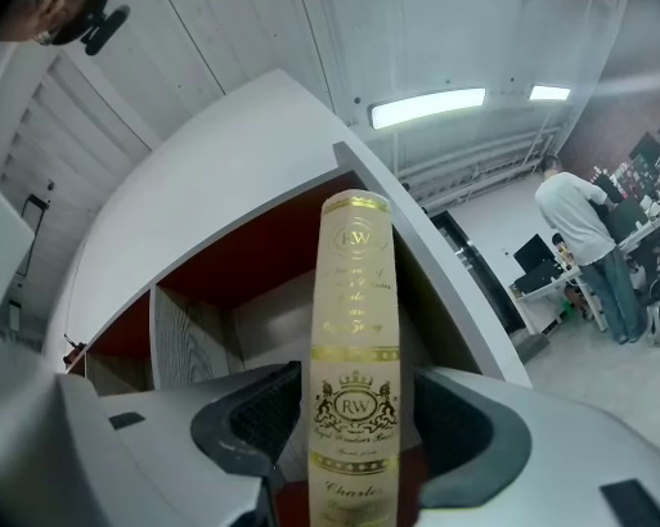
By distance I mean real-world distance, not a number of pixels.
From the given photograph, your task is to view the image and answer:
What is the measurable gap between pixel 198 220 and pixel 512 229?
4.193 meters

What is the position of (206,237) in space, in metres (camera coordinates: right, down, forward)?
(-0.273, -0.058, 0.395)

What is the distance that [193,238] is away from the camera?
409mm

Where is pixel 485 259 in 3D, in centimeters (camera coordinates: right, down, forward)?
(256.6, -8.8, 262.0)

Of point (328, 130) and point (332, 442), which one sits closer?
point (332, 442)

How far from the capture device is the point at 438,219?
3146 mm

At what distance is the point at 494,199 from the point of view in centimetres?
284.9

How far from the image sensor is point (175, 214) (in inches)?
19.34

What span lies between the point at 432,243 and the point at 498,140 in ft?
11.169

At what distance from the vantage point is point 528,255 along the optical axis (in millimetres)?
1839

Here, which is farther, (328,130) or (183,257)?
(328,130)

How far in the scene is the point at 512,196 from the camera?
2745 millimetres

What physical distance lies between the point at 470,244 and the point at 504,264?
0.687m

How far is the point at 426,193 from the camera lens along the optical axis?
2.771 m

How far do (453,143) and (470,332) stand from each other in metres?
2.893

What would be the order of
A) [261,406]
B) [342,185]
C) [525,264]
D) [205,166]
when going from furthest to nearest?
[525,264]
[205,166]
[342,185]
[261,406]

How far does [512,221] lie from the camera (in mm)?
2609

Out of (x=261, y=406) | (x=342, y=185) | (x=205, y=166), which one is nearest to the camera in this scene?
(x=261, y=406)

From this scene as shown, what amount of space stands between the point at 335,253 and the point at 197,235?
44.4 centimetres

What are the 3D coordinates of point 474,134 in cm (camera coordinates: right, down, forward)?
(187.7, -176.7, 189.8)

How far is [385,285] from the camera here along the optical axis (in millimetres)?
90

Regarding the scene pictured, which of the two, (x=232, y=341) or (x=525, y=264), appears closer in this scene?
(x=232, y=341)

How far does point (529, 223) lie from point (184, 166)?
4.640 metres
